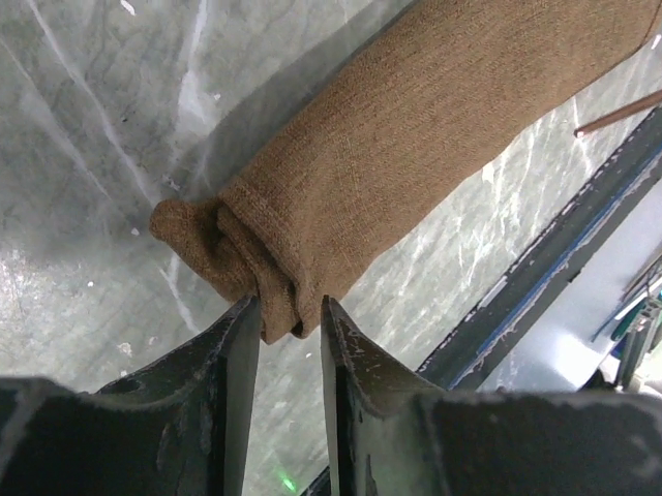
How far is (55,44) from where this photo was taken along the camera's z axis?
4.30 inches

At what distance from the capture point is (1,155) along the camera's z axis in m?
0.11

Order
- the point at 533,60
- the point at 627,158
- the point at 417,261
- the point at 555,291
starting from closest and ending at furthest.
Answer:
the point at 533,60 < the point at 417,261 < the point at 627,158 < the point at 555,291

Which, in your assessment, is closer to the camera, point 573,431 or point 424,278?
point 573,431

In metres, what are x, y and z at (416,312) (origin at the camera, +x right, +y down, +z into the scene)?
(0.055, 0.042, 0.294)

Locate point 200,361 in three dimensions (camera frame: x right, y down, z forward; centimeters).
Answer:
(-2.6, 2.2, 8.7)

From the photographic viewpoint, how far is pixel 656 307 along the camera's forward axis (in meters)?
0.76

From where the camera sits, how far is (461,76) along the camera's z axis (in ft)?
0.56

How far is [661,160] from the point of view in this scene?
44.1 centimetres

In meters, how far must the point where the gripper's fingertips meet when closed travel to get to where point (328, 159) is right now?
0.05

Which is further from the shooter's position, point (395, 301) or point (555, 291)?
point (555, 291)

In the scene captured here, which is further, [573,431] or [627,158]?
[627,158]

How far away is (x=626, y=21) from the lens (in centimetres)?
21.9

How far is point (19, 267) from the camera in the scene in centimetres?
12.8

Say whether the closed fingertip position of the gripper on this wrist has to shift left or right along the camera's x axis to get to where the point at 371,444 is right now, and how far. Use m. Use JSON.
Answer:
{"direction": "right", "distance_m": 0.018}

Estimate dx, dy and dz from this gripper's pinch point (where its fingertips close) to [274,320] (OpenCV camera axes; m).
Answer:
(-0.007, 0.008, 0.014)

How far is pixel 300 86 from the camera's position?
160 millimetres

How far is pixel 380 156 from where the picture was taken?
0.16 meters

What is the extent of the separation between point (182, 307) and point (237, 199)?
0.194 feet

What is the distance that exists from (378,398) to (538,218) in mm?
313

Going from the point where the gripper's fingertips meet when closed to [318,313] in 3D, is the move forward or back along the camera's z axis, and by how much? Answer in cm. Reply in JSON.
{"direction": "forward", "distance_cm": 3.0}

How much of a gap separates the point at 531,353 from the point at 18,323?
481 millimetres

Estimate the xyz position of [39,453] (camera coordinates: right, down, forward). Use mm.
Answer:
(-22, 15, 32)

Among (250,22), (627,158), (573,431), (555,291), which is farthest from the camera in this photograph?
(555,291)

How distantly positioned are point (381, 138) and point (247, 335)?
0.09m

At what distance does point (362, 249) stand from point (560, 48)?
122 mm

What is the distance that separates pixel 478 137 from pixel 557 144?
0.15m
